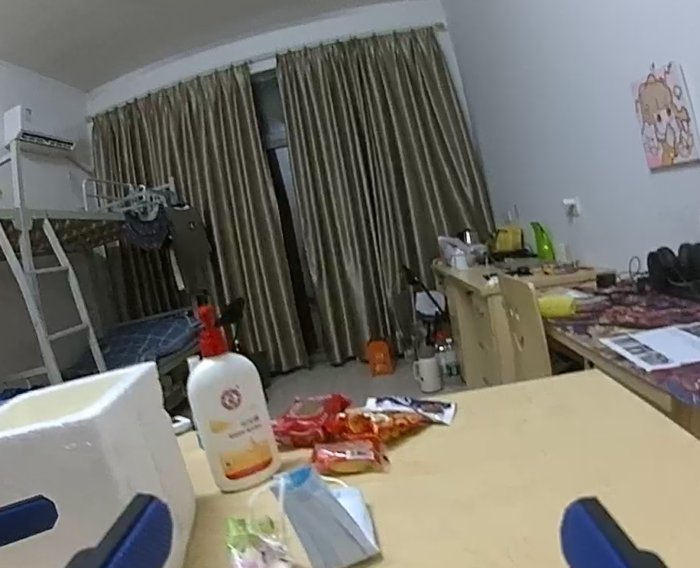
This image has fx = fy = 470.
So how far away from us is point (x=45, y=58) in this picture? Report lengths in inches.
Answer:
117.9
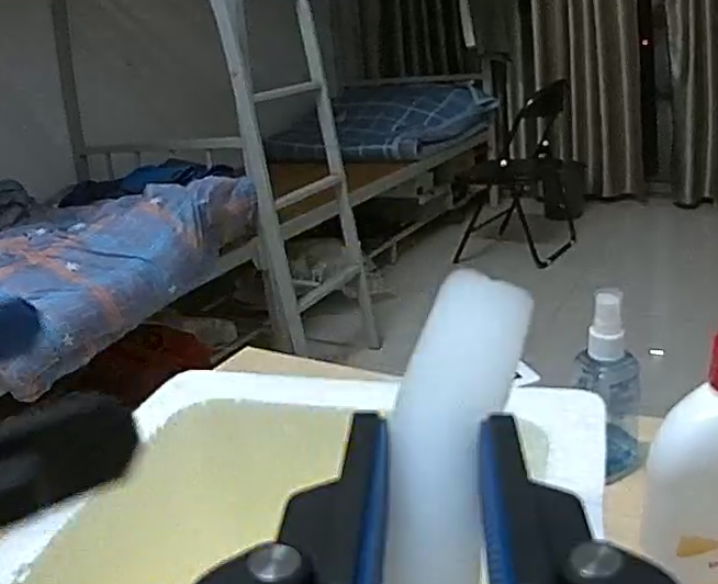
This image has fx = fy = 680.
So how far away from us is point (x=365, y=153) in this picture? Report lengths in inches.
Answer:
119.3
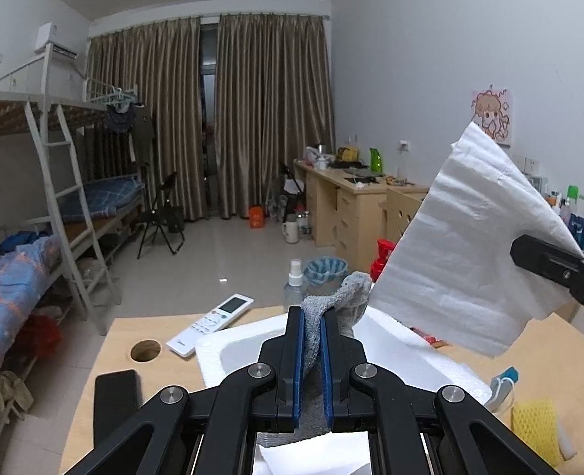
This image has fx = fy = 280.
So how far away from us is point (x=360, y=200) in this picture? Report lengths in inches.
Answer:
65.7
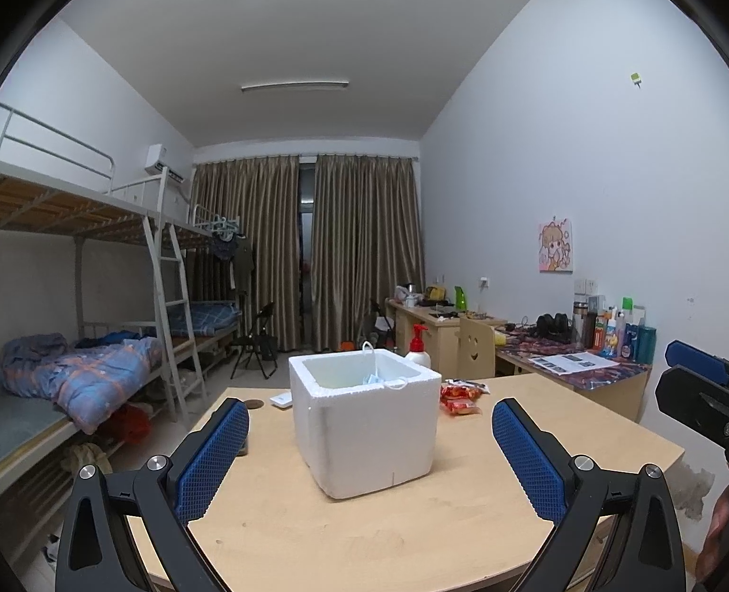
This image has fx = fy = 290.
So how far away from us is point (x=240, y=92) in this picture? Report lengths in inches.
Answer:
97.8
